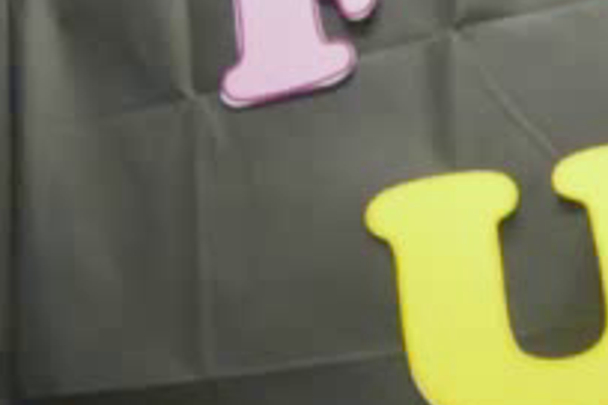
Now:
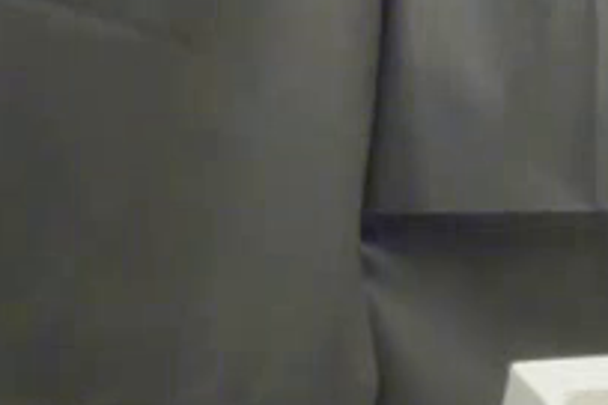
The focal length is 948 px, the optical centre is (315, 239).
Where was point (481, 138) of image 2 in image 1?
[102, 317]
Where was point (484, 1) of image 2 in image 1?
[96, 179]
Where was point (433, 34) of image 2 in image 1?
[55, 215]
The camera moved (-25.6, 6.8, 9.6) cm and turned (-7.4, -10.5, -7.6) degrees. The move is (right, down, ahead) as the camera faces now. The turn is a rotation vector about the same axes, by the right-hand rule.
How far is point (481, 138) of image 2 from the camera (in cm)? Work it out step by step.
In image 1: (102, 317)
Lens distortion: too large to triangulate
Depth ≈ 114.0 cm
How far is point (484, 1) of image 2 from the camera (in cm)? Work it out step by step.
In image 1: (96, 179)
Lens distortion: too large to triangulate
Depth ≈ 117.7 cm
